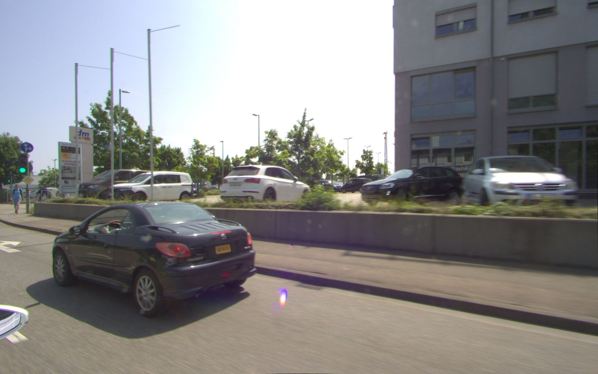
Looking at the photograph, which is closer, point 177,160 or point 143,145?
point 143,145

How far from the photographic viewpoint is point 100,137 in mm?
25869

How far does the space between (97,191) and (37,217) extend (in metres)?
2.85

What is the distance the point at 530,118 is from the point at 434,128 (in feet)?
13.9

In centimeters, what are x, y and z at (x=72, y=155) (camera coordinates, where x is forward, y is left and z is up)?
(1833, 1360, 214)

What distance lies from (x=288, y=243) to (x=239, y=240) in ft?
13.9

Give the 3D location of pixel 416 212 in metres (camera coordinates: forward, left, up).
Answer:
(7.24, -2.77, -0.46)

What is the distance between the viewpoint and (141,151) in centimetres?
2699

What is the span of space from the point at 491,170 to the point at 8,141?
4943cm

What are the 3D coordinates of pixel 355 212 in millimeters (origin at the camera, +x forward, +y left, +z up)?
(7741, -1419, -468)

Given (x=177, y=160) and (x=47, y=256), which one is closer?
(x=47, y=256)

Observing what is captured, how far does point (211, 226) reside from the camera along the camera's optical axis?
4.31 metres

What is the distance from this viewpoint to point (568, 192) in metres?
6.36

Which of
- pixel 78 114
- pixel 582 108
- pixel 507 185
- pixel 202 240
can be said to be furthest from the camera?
pixel 78 114

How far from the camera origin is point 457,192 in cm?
1257

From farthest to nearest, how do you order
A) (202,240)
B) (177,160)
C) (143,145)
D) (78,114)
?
(177,160)
(143,145)
(78,114)
(202,240)

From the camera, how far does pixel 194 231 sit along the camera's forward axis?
3823mm

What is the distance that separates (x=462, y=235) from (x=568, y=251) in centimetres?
169

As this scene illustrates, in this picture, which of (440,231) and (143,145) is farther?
(143,145)

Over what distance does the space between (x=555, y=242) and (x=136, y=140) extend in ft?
104

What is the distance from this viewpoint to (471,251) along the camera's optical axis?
6227mm

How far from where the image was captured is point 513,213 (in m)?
6.22

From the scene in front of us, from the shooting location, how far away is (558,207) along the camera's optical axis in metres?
6.12
